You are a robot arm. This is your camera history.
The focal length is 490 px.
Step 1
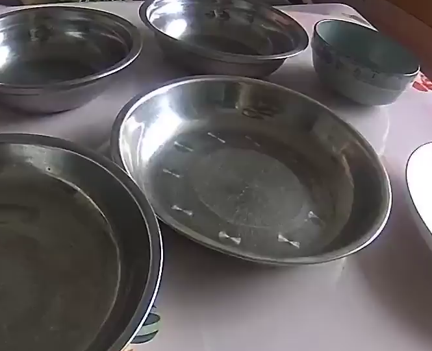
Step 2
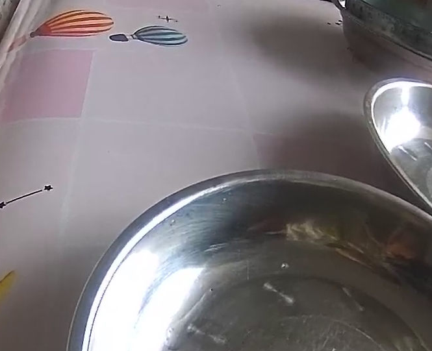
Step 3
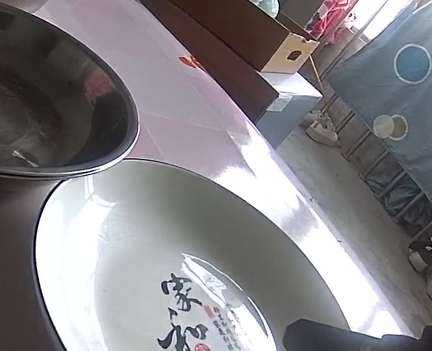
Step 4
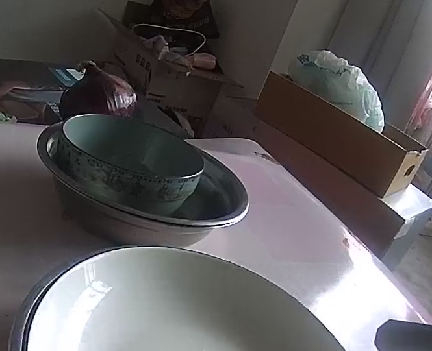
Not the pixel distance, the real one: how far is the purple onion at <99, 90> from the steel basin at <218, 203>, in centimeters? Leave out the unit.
30.2
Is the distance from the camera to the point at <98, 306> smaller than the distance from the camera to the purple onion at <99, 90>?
Yes
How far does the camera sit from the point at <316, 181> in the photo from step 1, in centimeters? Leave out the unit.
37.1
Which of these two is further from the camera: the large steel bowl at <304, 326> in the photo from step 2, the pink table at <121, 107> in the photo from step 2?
pink table
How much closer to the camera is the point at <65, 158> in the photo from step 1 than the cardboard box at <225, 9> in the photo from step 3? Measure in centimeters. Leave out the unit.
79.2
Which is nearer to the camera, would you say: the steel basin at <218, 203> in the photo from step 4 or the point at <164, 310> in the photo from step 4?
point at <164, 310> in the photo from step 4
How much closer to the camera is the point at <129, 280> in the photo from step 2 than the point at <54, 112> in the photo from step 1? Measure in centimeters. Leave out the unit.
22.4
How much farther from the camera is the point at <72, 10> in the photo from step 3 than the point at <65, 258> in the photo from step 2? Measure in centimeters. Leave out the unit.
28.5
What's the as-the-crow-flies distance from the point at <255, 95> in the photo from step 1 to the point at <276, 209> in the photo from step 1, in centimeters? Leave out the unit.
10.8
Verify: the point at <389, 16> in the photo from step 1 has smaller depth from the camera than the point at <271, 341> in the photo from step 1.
No
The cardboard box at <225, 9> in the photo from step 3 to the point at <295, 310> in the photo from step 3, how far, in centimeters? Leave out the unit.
96.5
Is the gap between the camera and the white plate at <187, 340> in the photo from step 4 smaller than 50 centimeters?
Yes
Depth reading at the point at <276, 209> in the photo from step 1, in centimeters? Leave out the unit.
34.3
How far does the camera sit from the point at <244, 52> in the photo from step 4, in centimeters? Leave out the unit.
172.9
